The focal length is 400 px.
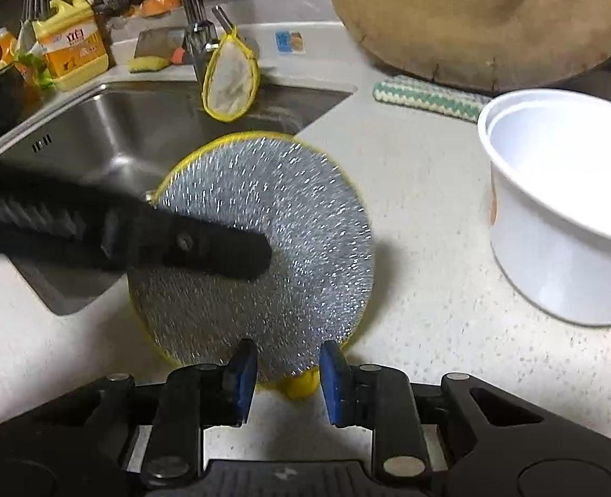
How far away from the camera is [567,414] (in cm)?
14.5

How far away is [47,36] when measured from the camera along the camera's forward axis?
2.138 feet

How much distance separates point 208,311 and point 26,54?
0.947 m

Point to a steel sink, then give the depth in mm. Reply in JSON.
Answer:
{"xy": [109, 133], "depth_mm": 780}

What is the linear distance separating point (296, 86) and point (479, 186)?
1.063 feet

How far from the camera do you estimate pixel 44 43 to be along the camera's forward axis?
2.165 ft

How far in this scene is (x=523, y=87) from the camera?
0.331 meters

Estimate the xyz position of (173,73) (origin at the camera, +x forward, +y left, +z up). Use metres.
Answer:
(0.640, 0.230, 0.310)

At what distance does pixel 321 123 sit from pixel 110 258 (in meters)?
0.328

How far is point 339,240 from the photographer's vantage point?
0.528 ft

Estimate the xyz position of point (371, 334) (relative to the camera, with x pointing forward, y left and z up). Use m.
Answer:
(0.198, -0.033, -0.043)

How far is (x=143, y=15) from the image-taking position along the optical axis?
0.699 metres

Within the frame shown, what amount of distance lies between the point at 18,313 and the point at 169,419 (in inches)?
9.99

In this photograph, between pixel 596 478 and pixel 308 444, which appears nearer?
pixel 596 478

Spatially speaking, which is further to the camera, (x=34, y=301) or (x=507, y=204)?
(x=34, y=301)

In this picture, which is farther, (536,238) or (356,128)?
(356,128)

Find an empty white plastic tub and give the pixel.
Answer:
(592, 213)

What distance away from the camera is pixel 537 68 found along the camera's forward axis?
1.017ft

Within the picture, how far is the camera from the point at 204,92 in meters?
0.509
